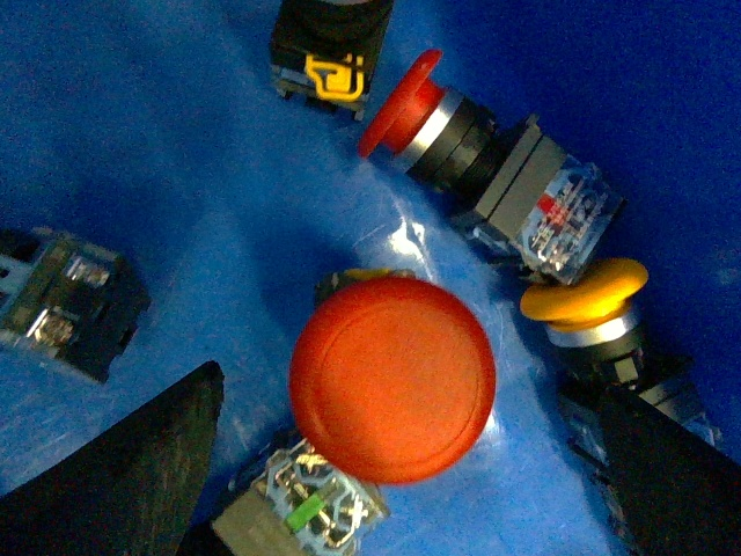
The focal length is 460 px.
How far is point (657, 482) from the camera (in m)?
0.083
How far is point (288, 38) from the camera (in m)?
0.118
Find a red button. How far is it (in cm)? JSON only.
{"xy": [393, 377], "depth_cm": 7.9}
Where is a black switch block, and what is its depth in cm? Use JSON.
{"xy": [324, 53], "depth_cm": 11.9}
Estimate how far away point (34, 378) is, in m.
0.140
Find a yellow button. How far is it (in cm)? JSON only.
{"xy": [585, 291], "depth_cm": 13.3}
